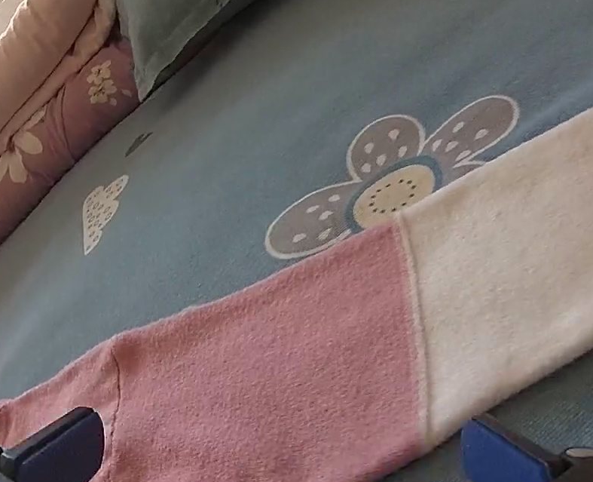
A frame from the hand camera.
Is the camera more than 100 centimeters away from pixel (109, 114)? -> No
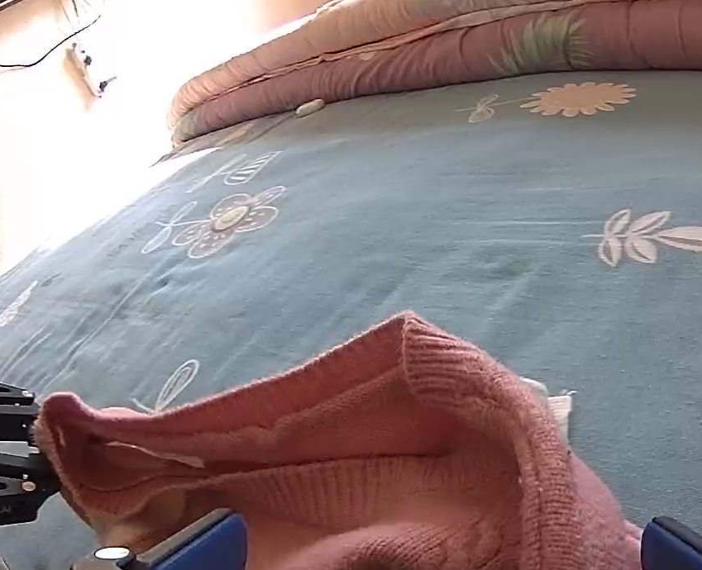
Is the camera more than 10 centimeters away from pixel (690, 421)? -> Yes
